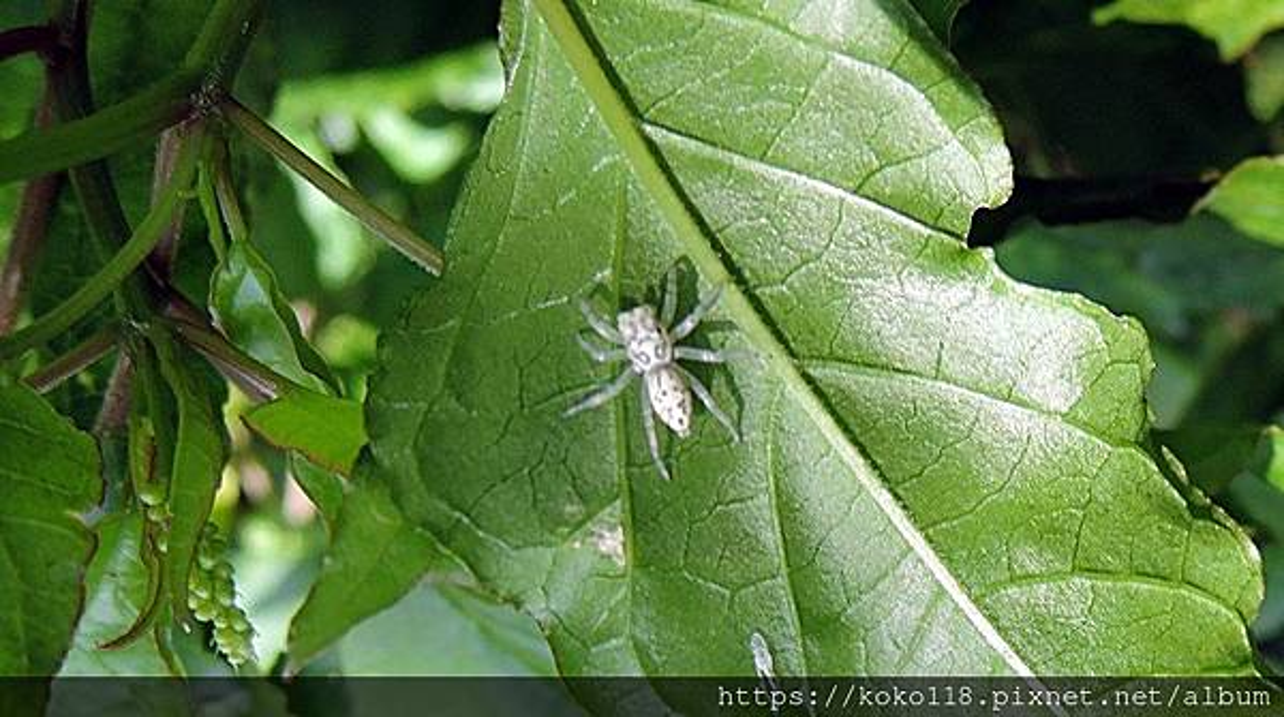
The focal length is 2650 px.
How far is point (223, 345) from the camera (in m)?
0.167
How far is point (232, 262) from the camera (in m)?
0.166
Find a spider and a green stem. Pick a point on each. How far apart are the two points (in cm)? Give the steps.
Spider: at (655, 364), depth ≈ 16.3 cm
Green stem: at (334, 187), depth ≈ 16.8 cm
Offset across the image ≈ 2.3 cm
Depth offset = 16.8 − 16.3 = 0.5 cm
Straight-line distance = √(offset across the image² + depth offset²) = √(2.3² + 0.5²) = 2.4 cm
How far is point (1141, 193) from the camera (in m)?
0.214
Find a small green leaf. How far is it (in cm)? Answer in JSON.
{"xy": [189, 463], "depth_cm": 15.9}
